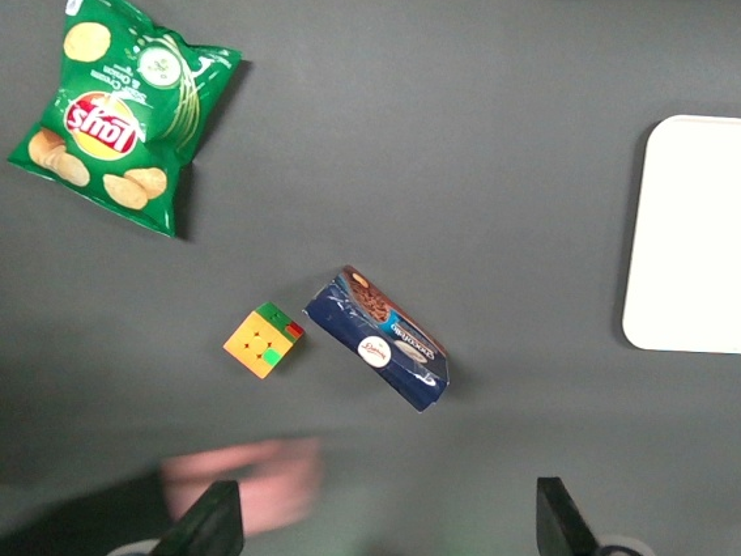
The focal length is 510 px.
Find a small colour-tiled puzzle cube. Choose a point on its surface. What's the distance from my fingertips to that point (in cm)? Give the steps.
Where the fingertips would meet: pixel (384, 479), depth ~ 16.3 cm
Small colour-tiled puzzle cube: pixel (251, 349), depth ~ 53.3 cm
Ahead = object depth - fingertip depth = 53.3 - 16.3 = 37.0 cm
Right of the fingertips ~ -16.7 cm
Down from the fingertips ~ -1.8 cm
Total distance = sqrt(ahead**2 + right**2 + down**2) = sqrt(37.0**2 + (-16.7)**2 + (-1.8)**2) = 40.6 cm
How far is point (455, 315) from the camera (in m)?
0.563
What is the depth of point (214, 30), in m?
0.487
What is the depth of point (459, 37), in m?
0.481
